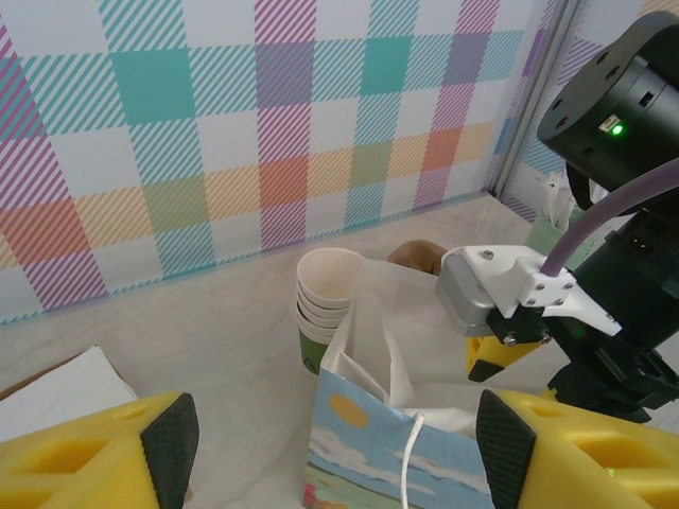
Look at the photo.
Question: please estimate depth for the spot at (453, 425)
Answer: Around 26.0 cm.

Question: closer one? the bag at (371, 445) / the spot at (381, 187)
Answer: The bag at (371, 445).

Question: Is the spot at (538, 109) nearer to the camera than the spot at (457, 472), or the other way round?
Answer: The spot at (457, 472).

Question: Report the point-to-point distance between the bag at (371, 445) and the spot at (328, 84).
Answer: Around 52.2 cm.

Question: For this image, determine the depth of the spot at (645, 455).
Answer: Around 6.4 cm.

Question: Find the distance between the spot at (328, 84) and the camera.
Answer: Around 63.2 cm.

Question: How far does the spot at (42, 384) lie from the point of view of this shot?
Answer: Around 45.3 cm.

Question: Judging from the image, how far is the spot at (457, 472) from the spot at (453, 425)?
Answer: Around 3.6 cm.

